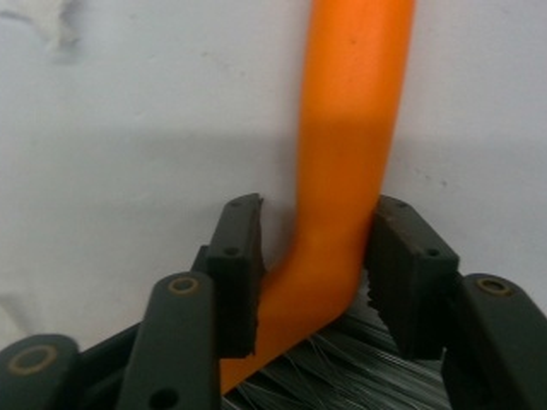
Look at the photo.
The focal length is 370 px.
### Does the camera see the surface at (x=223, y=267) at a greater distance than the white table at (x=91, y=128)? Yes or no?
no

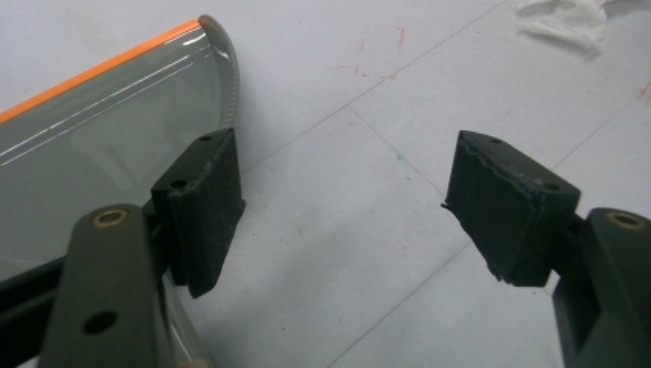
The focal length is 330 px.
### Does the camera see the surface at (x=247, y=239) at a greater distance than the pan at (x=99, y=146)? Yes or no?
no

